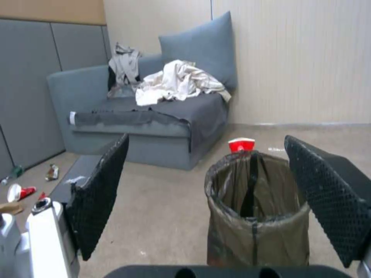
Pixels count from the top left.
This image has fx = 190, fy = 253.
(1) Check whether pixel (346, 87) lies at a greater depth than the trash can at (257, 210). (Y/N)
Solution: Y.
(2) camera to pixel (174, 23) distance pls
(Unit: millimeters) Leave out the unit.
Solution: 1725
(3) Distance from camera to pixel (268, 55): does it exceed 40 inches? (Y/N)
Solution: Y.
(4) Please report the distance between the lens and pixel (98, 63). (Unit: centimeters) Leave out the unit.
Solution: 201
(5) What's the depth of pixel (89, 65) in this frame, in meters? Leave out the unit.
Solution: 1.93
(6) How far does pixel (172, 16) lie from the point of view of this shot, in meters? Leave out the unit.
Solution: 1.72
